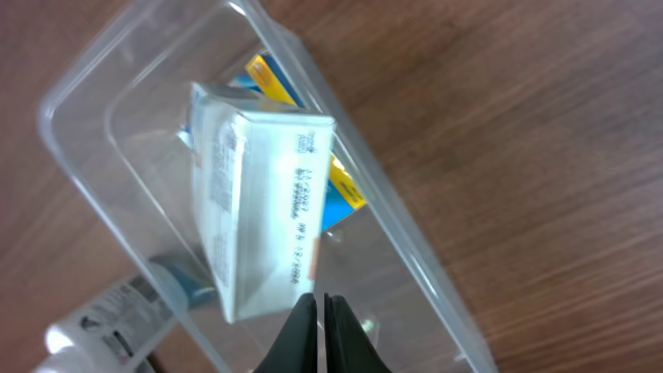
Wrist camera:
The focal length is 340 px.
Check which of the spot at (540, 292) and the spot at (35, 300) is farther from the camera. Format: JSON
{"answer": "spot at (35, 300)"}
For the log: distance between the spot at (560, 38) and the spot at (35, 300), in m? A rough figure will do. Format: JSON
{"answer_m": 0.52}
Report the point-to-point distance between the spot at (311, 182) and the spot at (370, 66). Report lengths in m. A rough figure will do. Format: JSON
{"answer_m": 0.13}
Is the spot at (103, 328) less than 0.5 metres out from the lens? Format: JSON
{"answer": true}
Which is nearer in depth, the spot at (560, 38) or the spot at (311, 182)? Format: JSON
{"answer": "spot at (311, 182)"}
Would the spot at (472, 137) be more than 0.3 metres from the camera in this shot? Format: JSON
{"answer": false}
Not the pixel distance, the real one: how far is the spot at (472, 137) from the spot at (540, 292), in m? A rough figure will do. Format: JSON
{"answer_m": 0.13}
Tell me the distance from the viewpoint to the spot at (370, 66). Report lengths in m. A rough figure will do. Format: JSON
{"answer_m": 0.22}
